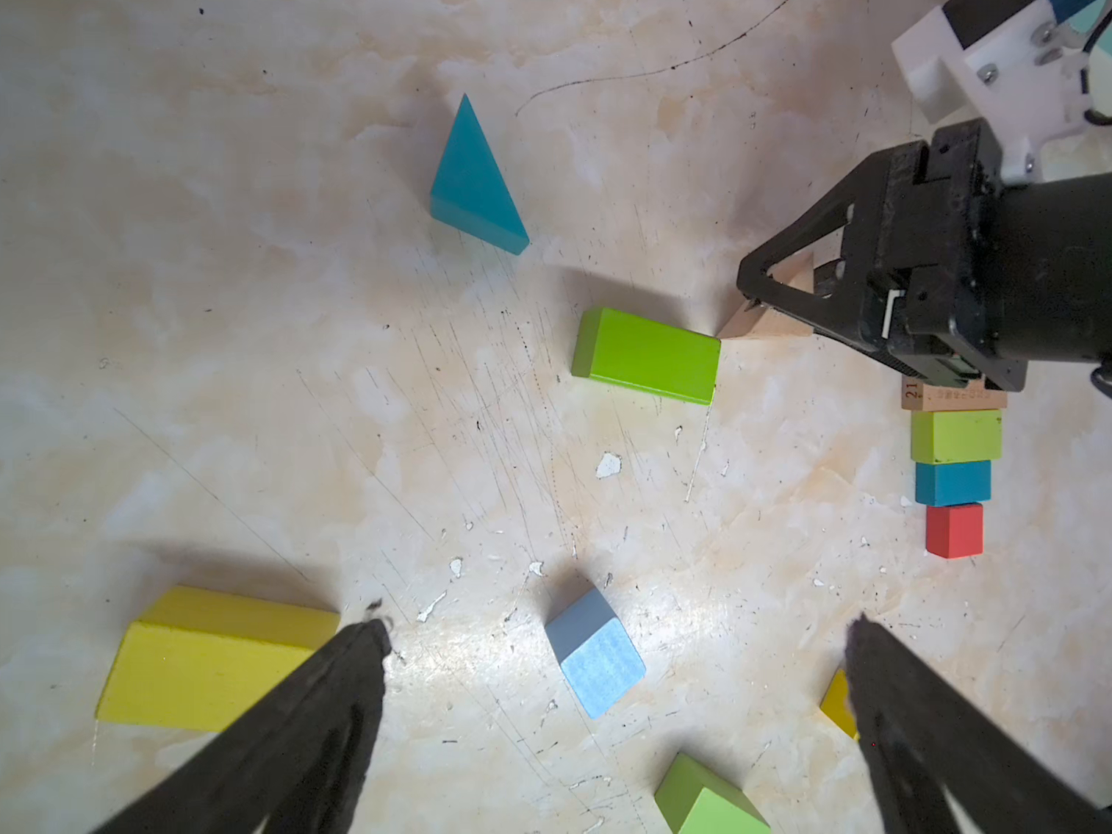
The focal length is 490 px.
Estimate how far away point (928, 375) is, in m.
0.189
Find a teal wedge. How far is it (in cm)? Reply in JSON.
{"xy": [476, 181], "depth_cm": 18.8}
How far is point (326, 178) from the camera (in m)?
0.197
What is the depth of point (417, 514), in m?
0.210
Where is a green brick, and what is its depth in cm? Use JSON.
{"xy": [647, 355], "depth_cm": 21.2}
